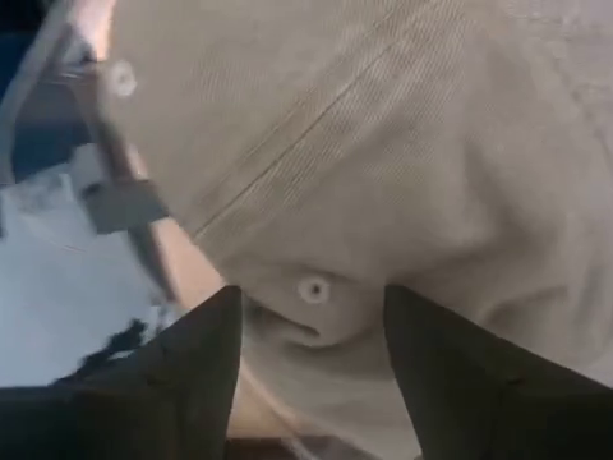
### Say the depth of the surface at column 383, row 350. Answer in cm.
11.9cm

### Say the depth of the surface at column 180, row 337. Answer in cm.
7.2cm

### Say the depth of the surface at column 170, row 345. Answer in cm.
6.9cm

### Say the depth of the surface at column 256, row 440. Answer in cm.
28.7cm

